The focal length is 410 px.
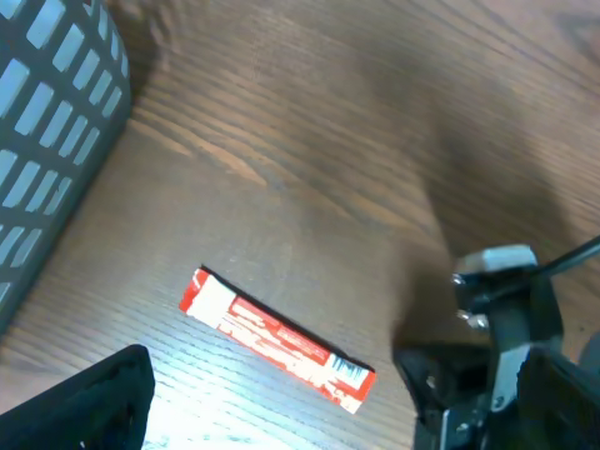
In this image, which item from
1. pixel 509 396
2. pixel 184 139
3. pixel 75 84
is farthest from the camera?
pixel 184 139

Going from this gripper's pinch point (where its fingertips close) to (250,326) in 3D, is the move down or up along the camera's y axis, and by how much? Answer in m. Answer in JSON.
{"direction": "down", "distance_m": 0.044}

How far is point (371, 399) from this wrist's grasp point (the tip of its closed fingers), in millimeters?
244

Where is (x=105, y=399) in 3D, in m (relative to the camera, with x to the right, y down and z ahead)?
(-0.038, 0.034, 0.082)

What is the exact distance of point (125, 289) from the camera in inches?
12.51

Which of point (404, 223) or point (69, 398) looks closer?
point (69, 398)

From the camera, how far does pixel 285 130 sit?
1.111 ft

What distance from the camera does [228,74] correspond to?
344mm

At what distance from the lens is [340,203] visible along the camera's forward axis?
332mm

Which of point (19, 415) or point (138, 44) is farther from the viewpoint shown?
point (138, 44)

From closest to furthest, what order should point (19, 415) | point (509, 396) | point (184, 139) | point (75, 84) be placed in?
point (19, 415), point (509, 396), point (75, 84), point (184, 139)

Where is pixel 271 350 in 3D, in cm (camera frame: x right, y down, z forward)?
(-2.1, 9.6, 31.4)

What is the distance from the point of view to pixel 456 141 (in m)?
0.342

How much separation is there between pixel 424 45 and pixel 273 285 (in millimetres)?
248

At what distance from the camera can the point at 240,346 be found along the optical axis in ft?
1.031

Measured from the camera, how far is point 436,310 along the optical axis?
322 mm

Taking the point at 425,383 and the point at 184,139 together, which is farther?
the point at 184,139

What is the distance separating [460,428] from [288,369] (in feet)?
0.481

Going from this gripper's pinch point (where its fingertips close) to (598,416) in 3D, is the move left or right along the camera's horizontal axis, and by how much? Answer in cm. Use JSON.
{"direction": "right", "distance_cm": 4.2}

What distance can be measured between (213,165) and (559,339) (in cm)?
26.6

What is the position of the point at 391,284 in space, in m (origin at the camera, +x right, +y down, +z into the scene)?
(0.075, 0.048, 0.324)

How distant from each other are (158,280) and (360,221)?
16.4cm

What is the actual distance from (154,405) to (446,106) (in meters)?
0.337

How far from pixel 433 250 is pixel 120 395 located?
284 millimetres

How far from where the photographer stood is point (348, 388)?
1.023 feet

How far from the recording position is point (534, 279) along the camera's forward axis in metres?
0.197

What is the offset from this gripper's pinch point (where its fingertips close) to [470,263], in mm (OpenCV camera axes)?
(82, -14, 110)
